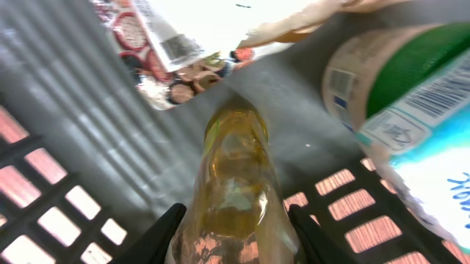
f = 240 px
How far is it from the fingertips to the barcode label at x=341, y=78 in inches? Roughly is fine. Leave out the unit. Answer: 4
